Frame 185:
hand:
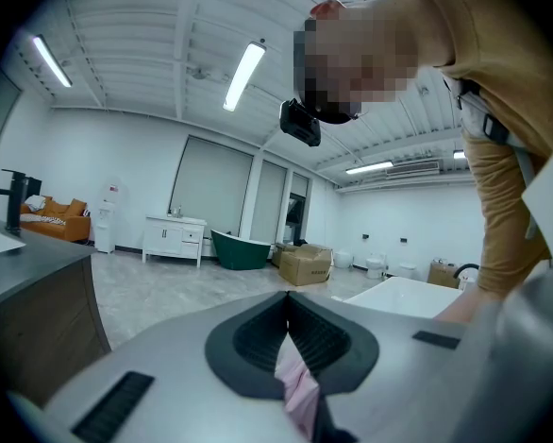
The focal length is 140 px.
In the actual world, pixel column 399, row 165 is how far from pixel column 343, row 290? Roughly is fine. 302 cm.
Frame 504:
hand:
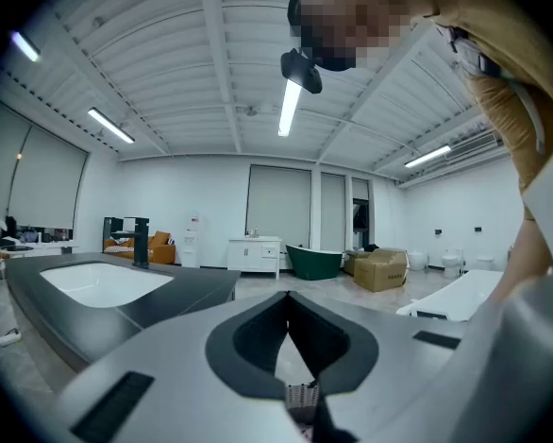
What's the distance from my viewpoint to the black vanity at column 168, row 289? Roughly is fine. 29 cm.
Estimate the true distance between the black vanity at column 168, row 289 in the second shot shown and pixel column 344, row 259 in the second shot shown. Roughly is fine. 350 cm.
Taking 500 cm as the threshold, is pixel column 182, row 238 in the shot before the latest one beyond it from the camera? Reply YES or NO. NO.
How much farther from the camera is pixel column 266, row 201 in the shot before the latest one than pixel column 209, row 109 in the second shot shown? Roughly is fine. 171 cm.
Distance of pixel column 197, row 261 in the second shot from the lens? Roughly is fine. 284 cm.
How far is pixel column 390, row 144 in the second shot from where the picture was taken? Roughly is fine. 239 cm.
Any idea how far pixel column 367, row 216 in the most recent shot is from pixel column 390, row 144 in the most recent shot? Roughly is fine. 209 cm.
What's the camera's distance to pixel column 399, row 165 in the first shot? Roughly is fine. 249 cm.
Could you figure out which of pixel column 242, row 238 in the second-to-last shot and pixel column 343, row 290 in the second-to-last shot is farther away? Pixel column 242, row 238 in the second-to-last shot.
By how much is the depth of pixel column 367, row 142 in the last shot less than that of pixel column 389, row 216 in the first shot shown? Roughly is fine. 85 cm.
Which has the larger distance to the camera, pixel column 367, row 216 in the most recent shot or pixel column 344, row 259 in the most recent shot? Pixel column 367, row 216 in the most recent shot.
